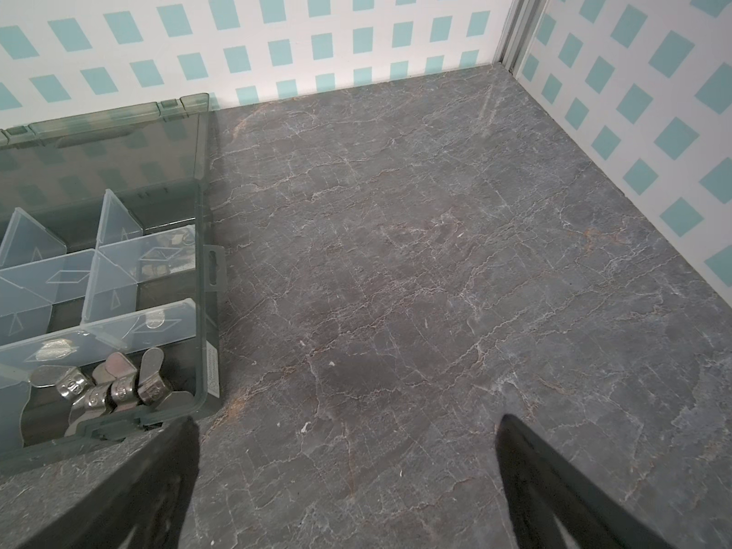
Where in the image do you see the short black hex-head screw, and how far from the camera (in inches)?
I'd need a view that shows the short black hex-head screw, and this one doesn't.

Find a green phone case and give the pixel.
I can't spot any green phone case.

